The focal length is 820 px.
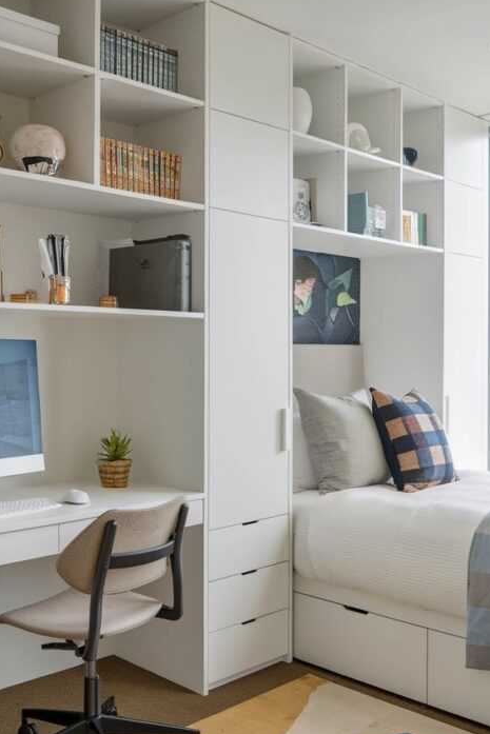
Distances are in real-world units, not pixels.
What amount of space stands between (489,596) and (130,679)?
1407mm

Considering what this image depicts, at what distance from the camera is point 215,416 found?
3.11 metres

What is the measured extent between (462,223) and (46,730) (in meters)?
3.21

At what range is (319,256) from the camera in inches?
167

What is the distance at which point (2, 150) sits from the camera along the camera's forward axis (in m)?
2.65

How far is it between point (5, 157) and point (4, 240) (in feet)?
0.98

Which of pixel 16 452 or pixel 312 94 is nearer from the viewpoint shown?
pixel 16 452

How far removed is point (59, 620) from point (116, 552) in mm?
281

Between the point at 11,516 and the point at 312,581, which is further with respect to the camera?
the point at 312,581

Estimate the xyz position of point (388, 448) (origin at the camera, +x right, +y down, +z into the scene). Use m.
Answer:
(0.63, 0.36, 3.63)

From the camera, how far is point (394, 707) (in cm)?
298

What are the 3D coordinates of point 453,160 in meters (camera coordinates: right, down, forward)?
(1.10, -1.10, 4.37)

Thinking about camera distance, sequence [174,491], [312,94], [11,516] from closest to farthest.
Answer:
1. [11,516]
2. [174,491]
3. [312,94]

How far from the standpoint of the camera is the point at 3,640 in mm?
3030

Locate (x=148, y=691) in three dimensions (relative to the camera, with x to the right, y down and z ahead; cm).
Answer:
(-37, 123, 308)

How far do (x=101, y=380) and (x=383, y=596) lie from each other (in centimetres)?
139

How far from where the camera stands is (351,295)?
14.6ft

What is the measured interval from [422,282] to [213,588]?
2.09 metres

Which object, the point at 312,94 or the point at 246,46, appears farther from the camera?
the point at 312,94

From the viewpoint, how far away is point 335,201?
12.2 ft

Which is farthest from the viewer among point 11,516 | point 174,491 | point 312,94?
point 312,94

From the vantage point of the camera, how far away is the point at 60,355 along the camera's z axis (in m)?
3.19

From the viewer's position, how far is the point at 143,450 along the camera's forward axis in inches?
129
